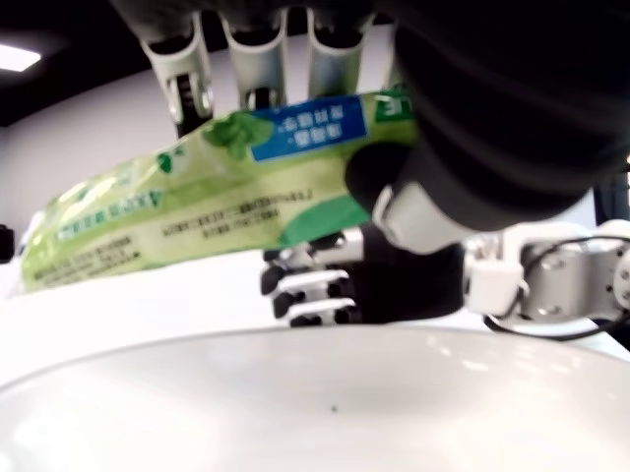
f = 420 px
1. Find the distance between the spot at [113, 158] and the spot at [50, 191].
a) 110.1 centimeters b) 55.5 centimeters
a
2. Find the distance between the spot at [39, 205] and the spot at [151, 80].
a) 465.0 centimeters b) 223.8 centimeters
b
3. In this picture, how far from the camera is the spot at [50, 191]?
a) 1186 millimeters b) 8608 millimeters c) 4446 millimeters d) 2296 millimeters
c
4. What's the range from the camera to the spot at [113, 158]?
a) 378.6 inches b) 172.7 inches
b
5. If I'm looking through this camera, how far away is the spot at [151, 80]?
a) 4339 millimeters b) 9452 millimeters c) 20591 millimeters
a
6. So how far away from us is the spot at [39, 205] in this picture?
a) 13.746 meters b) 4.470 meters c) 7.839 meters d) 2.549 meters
b
